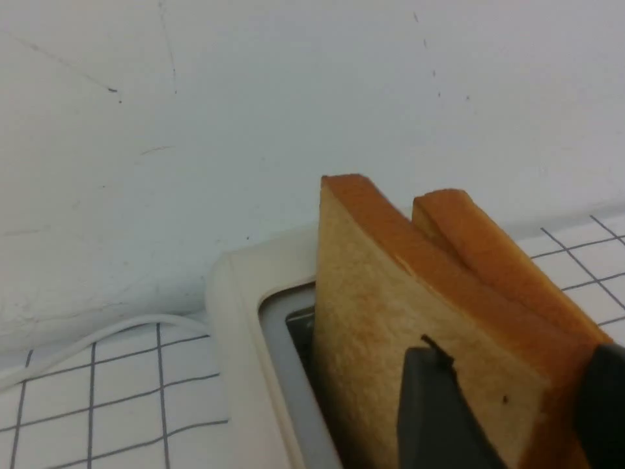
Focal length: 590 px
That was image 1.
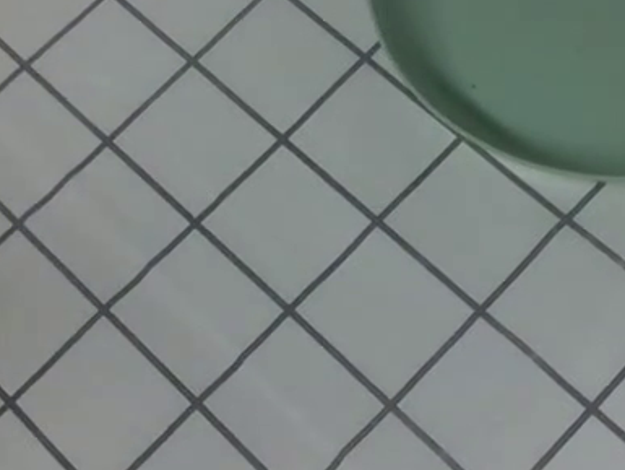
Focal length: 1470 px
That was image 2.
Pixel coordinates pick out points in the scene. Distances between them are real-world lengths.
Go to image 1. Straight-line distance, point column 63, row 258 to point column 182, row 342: 10.0 cm.
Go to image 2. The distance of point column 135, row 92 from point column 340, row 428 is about 15.0 cm.
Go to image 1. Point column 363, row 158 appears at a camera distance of 39.9 cm.
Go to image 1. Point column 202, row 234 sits 40.2 cm from the camera.
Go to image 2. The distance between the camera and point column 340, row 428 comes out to 46.0 cm.
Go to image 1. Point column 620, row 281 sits 44.4 cm from the camera.
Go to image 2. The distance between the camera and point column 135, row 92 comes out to 53.4 cm.
